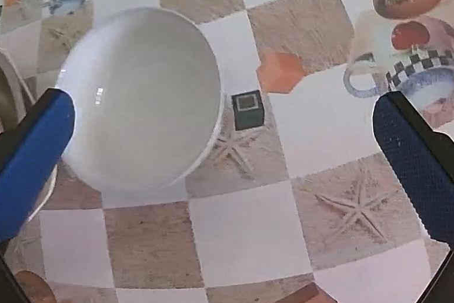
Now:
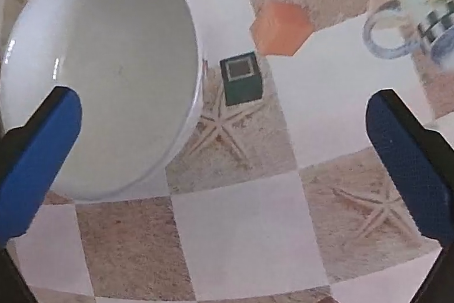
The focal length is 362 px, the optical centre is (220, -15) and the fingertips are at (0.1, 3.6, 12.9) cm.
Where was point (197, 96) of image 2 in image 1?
[219, 121]
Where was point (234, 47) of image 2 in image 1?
[243, 86]
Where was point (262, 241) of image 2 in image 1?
[261, 237]
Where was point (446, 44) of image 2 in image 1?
[408, 87]
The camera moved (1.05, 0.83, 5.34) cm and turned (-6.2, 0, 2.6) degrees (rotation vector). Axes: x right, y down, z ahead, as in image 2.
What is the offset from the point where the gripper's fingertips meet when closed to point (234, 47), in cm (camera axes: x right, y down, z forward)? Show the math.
Same point in image 1: (243, 86)
Lens distortion: too large to triangulate
Depth ≈ 18.4 cm
Right of the camera = (x - centre x) · depth / focal length = (234 - 220) · 18.4 / 362 = 0.7 cm
Down from the camera = (y - centre y) · depth / focal length = (47 - (-15)) · 18.4 / 362 = 3.2 cm
Offset = (right, down, depth) - fingertips = (0.7, 3.2, 18.4) - (0.1, 3.6, 12.9) = (0.6, -0.4, 5.5) cm
Between the fingers? no
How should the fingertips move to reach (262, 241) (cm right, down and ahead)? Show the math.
Same point in image 1: (261, 237)
Lens distortion: too large to triangulate
Depth ≈ 13.7 cm
Right of the camera ≈ 2.0 cm
Down from the camera ≈ 11.9 cm
Offset = (right, down, depth) - fingertips = (2.0, 11.9, 13.7) - (0.1, 3.6, 12.9) = (1.9, 8.3, 0.8) cm
Between the fingers? no
